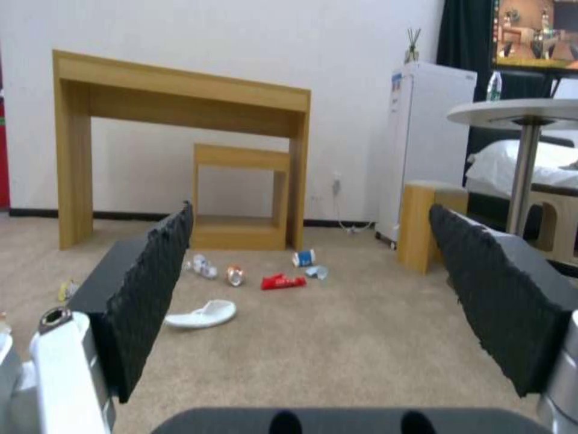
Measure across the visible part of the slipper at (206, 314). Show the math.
Actual size ≈ 22.6 cm
Edge pixels: (175, 326), (235, 305)
Apparent size = √((235 − 175)² + (326 − 305)²) = 64 px
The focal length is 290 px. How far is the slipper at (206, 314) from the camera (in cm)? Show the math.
Depth = focal length × actual size ÷ apparent size = 290 × 22.6 ÷ 64 = 102.4 cm
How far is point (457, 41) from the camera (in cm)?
264.5
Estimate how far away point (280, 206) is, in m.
1.855
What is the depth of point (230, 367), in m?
0.854
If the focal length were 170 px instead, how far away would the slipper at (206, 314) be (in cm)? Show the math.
Depth = focal length × actual size ÷ apparent size = 170 × 22.6 ÷ 64 = 60.0 cm
